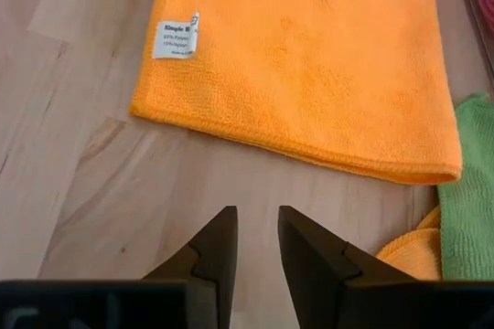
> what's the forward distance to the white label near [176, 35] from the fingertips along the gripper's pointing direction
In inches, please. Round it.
3
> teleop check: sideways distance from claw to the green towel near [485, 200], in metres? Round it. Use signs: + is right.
0.13
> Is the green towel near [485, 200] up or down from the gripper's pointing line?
down
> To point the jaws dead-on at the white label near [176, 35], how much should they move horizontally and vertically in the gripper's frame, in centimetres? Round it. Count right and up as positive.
(-4, 7)
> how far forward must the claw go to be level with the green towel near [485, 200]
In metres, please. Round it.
0.06
